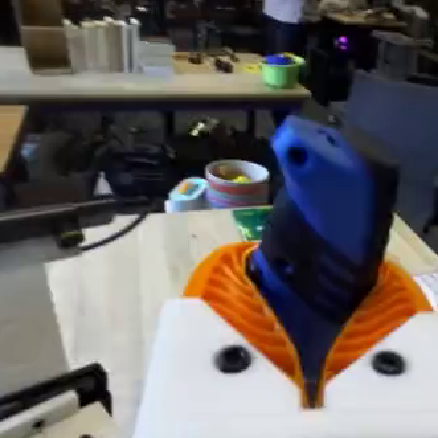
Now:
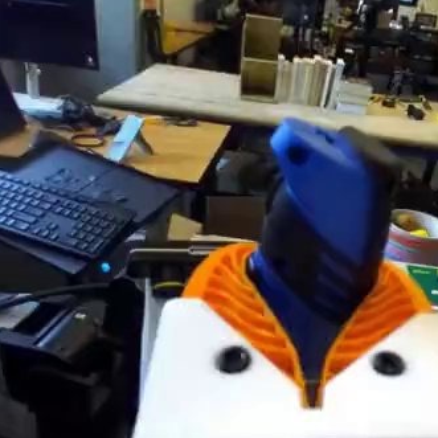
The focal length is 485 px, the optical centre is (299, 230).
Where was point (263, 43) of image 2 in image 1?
[42, 7]
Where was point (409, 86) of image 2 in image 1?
[217, 39]
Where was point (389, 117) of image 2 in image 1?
[199, 73]
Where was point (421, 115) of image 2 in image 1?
[229, 68]
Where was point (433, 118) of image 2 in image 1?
[241, 69]
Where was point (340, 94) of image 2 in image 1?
[143, 56]
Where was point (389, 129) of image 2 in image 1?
[201, 85]
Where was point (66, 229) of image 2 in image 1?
out of view
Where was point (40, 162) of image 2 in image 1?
out of view
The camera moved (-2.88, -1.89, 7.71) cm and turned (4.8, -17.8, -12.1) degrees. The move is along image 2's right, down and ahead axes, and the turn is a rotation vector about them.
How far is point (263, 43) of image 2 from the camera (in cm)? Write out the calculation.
In image 1: (42, 7)
Lens distortion: small
Without the rotation = (42, 7) rotated by (-4.8, 17.8, 12.1) degrees = (257, 44)
Disparity in x = 257 - 263 = -6 px, too small to triangulate
Depth ≈ 222.7 cm
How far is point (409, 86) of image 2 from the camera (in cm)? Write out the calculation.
In image 1: (217, 39)
Lens distortion: small
Without the rotation = (217, 39) rotated by (-4.8, 17.8, 12.1) degrees = (405, 86)
Disparity in x = 405 - 409 = -4 px, too small to triangulate
Depth ≈ 419.3 cm
